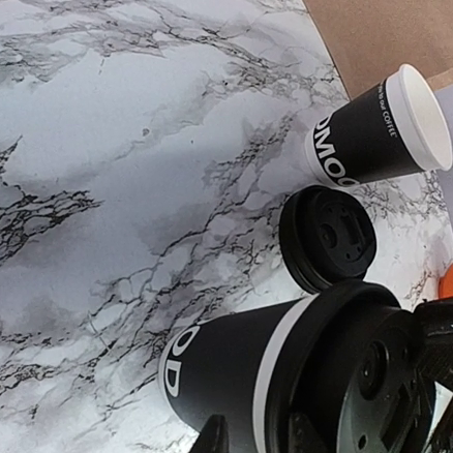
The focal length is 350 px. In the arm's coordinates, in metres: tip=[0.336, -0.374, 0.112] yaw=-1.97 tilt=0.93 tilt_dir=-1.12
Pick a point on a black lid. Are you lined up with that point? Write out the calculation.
Black lid: at (327, 232)
Where the gripper would land if lowered vertically: (129, 379)
Gap right in the picture: about 0.139 m
Gap up in the picture: about 0.098 m
Picture right, in the arm's axes = (cos(yaw), sin(yaw)) = (cos(-1.97), sin(-1.97)) = (-0.389, -0.921)
Picture up, in the arm's axes = (-sin(yaw), cos(yaw)) = (0.921, -0.389)
Move = gap right * picture right + gap up * picture up = 0.139 * (-0.389, -0.921) + 0.098 * (0.921, -0.389) = (0.036, -0.166) m
Target = tip + move = (0.336, -0.374) + (0.036, -0.166) = (0.372, -0.540) m
Distance to move = sqrt(0.036^2 + (-0.166)^2) = 0.170 m
Lined up (within 0.02 m)? 0.170 >= 0.02, so no
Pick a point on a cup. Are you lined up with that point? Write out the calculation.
Cup: at (389, 133)
Where the gripper would land if lowered vertically: (129, 379)
Gap right in the picture: about 0.144 m
Gap up in the picture: about 0.160 m
Picture right, in the arm's axes = (cos(yaw), sin(yaw)) = (cos(-1.97), sin(-1.97)) = (-0.389, -0.921)
Picture up, in the arm's axes = (-sin(yaw), cos(yaw)) = (0.921, -0.389)
Move = gap right * picture right + gap up * picture up = 0.144 * (-0.389, -0.921) + 0.160 * (0.921, -0.389) = (0.091, -0.195) m
Target = tip + move = (0.336, -0.374) + (0.091, -0.195) = (0.427, -0.569) m
Distance to move = sqrt(0.091^2 + (-0.195)^2) = 0.215 m
Lined up (within 0.02 m)? 0.215 >= 0.02, so no
